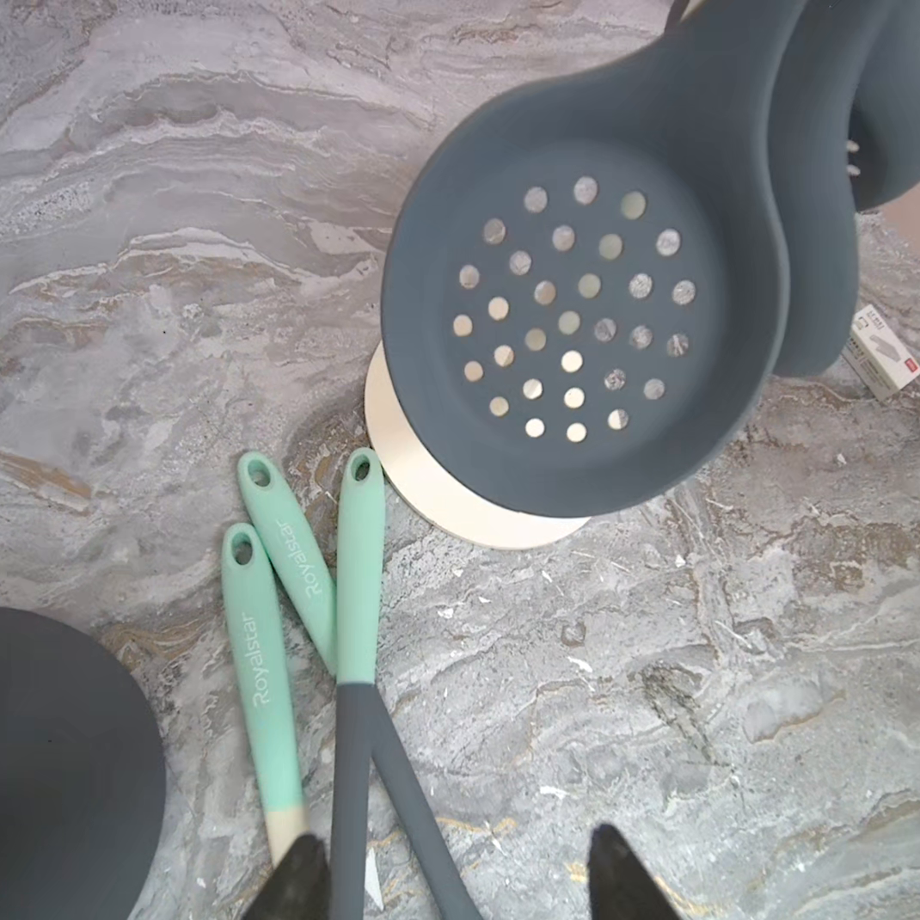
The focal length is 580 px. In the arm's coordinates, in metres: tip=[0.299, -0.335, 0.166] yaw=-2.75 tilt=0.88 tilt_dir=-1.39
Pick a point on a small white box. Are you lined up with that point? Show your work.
Small white box: pixel (879, 356)
Going straight down, the gripper lands at: (370, 810)
Gap right in the image ≈ 0.310 m
Gap up in the image ≈ 0.243 m
Image right, in the arm's axes = (cos(yaw), sin(yaw)) = (cos(-2.75), sin(-2.75)) = (-0.924, -0.382)
Image up, in the arm's axes = (-sin(yaw), cos(yaw)) = (0.382, -0.924)
Move = gap right × image right + gap up × image up = 0.310 × (-0.924, -0.382) + 0.243 × (0.382, -0.924) = (-0.194, -0.343) m
New position = tip + move = (0.299, -0.335) + (-0.194, -0.343) = (0.105, -0.678) m
Distance to move = √((-0.194)² + (-0.343)²) = 0.394 m
Lined up (within 0.02 m)? 0.394 ≥ 0.02, so no
